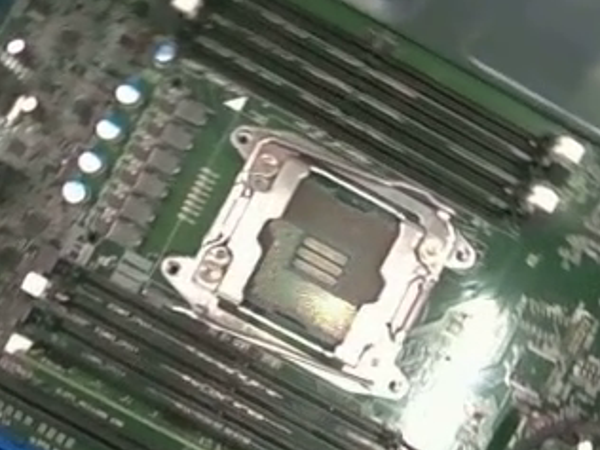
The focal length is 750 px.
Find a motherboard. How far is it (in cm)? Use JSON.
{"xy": [264, 270], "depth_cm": 28.3}
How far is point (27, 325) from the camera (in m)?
0.28
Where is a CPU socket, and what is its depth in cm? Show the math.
Position in the image: (323, 255)
Edge pixels: (221, 212), (423, 309)
Size in pixels = √((423 − 221)² + (309 − 212)²) = 224 px
Real size ≈ 8.5 cm
Distance from the camera = focal length × real size / size in pixels = 750 × 8.5 / 224 = 28.5 cm
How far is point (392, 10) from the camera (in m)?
0.28
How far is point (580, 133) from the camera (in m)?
0.29
